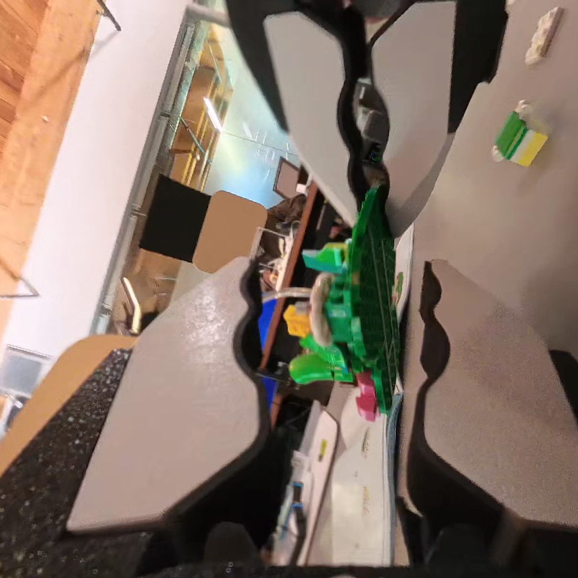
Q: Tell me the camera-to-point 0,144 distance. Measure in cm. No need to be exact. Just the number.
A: 399
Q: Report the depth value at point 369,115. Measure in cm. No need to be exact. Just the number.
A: 53
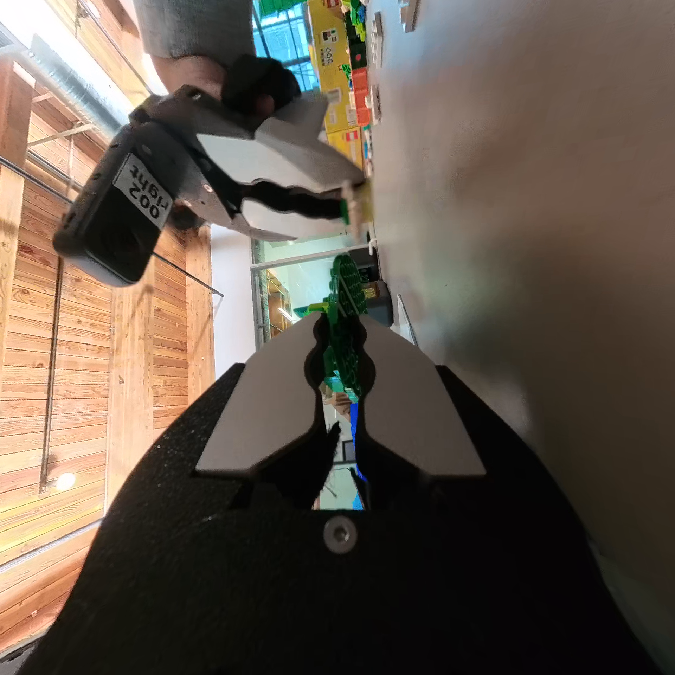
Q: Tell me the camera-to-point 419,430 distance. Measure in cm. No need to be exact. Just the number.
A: 7
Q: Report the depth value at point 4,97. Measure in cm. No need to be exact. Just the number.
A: 205
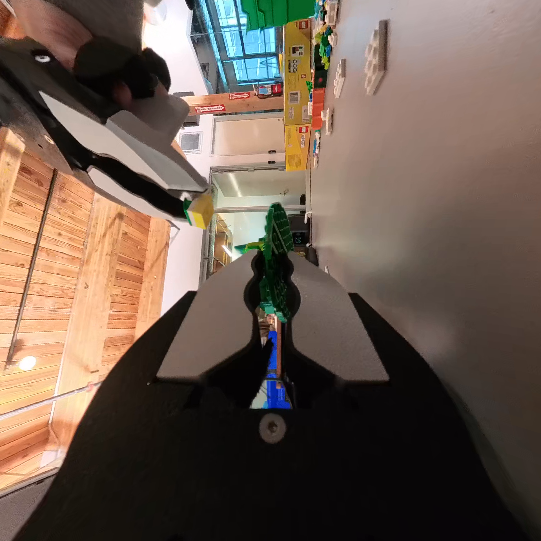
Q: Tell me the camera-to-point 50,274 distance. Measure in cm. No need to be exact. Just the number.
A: 256
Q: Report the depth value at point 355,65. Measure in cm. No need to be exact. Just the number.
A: 16
